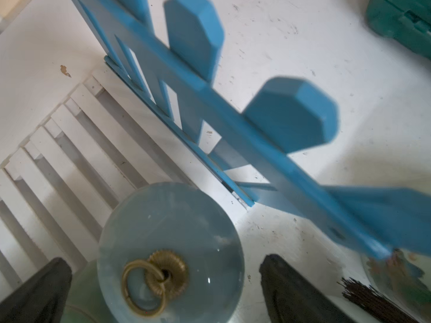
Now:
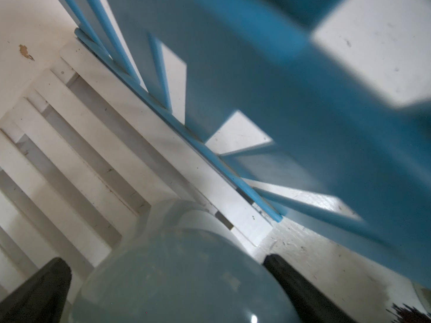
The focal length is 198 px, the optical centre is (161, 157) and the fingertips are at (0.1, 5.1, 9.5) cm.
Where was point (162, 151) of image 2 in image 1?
[164, 148]
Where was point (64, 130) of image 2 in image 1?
[91, 130]
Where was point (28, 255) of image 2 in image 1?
[58, 224]
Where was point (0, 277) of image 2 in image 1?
[36, 239]
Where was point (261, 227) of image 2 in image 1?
[238, 210]
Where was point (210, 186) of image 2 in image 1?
[199, 176]
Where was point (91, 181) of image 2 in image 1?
[110, 168]
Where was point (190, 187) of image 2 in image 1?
[183, 176]
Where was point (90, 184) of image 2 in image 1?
[109, 171]
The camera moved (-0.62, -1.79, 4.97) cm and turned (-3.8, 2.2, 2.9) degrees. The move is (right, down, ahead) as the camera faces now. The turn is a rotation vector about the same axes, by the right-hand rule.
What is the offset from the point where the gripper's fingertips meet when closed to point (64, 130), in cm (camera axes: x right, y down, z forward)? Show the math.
Match in image 1: (91, 130)
Lens distortion: small
Corrected for the turn = (91, 130) rotated by (3.8, -2.2, -2.9) degrees = (80, 120)
Shift in x = 80 - 64 = 16 px
Pixels from centre = 80 - 161 = -81 px
Depth = (focal length * move right - pixels from centre * move ahead) / shift = (198 * (-0.62) - (-81) * 4.97) / 16 = (-122.76 - (-402.57)) / 16 = 279.81 / 16 = 17.5 cm
Right of the camera ~ -8.6 cm
Down from the camera ~ -2.2 cm
Offset = (right, down, depth) - fingertips = (-8.6, -2.2, 17.5) - (0.1, 5.1, 9.5) = (-8.7, -7.3, 8.0) cm
Between the fingers? no
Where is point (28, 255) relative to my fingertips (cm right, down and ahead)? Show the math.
Match in image 1: (58, 224)
Lens distortion: small
Corrected for the turn = (58, 224) rotated by (3.8, -2.2, -2.9) degrees = (54, 216)
Shift in y = 216 - 255 = -39 px
Pixels from centre = 216 - 157 = 59 px
Depth = (focal length * move down - pixels from centre * move ahead) / shift = (198 * (-1.79) - 59 * 4.97) / (-39) = (-354.42 - 293.23) / (-39) = -647.65 / (-39) = 16.6 cm
Right of the camera ~ -11.2 cm
Down from the camera ~ 7.7 cm
Offset = (right, down, depth) - fingertips = (-11.2, 7.7, 16.6) - (0.1, 5.1, 9.5) = (-11.3, 2.6, 7.1) cm
Between the fingers? no
